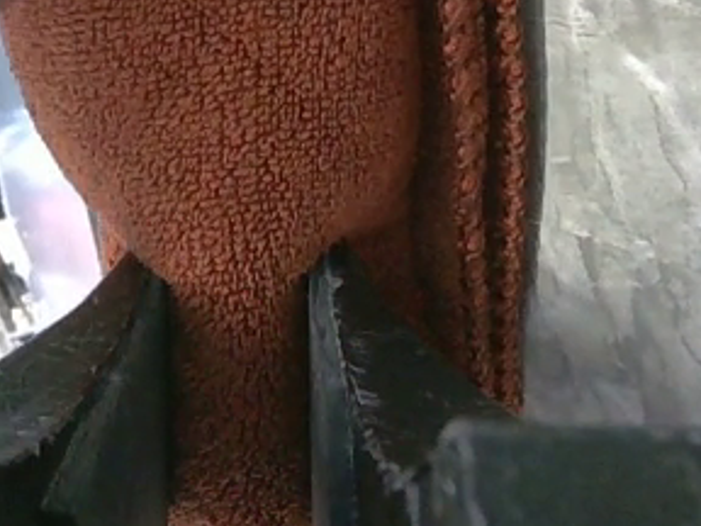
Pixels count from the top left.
Operator: Out of point <488, 242> and point <346, 320>, which is closer in?
Robot: Point <346, 320>
Operator: Out of point <42, 193> and point <607, 59>, which is closer in?
Robot: Point <607, 59>
Operator: Out of point <71, 157> and point <320, 385>, which is closer in?
Robot: Point <320, 385>
Operator: Depth to point <490, 169>, please.
Robot: 12.6 cm
Operator: Calculate the distance from point <71, 157> to point <42, 193>.
Robot: 46.2 cm
Operator: Find the real distance, not the image one, between point <607, 59> and point <346, 320>.
Robot: 4.1 cm
